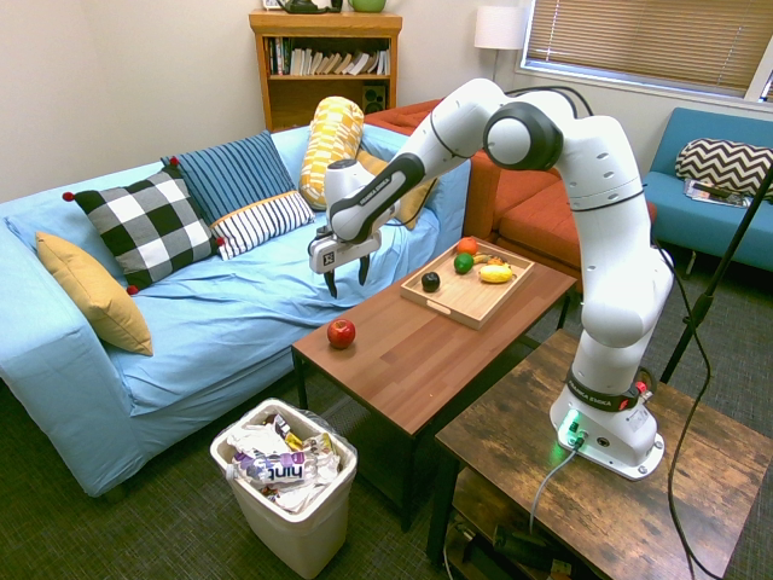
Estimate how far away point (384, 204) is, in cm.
93.0
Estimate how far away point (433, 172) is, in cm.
89.0
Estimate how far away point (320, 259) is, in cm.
113.7
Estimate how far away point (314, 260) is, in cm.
113.5
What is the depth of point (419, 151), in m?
0.874
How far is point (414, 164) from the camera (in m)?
0.873
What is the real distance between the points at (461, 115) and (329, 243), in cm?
45.6
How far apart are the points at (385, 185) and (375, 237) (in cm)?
31.7
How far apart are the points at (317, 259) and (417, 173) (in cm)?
36.3
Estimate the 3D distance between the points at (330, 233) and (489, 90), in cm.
49.6
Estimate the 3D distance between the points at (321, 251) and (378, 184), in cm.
27.8
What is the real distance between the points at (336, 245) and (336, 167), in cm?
19.0
